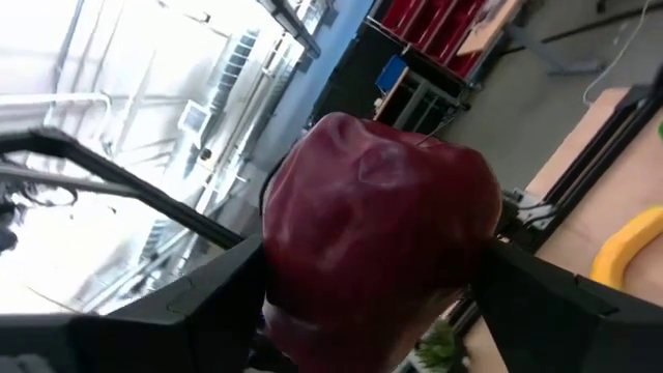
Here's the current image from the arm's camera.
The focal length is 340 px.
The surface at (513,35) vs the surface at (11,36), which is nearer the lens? The surface at (11,36)
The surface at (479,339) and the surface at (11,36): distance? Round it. 2.8 metres
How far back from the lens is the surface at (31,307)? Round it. 2.8 metres
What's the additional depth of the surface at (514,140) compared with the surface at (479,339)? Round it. 2.1 metres
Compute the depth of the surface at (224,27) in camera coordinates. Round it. 3.6 metres
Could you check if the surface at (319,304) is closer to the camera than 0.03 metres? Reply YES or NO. NO
